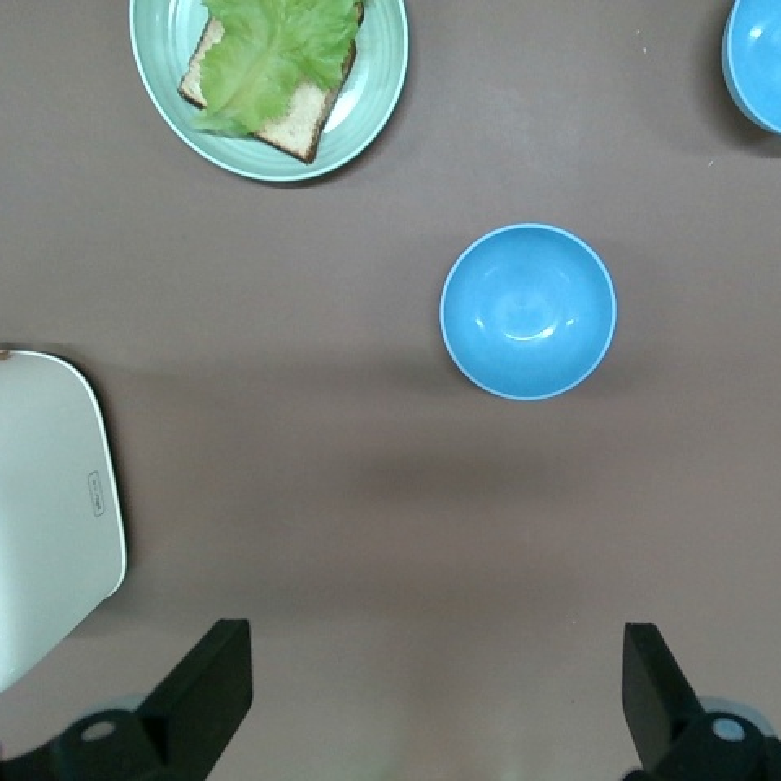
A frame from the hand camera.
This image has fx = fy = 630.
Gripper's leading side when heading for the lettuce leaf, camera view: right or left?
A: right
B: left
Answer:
B
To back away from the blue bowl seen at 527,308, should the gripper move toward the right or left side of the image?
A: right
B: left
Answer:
B
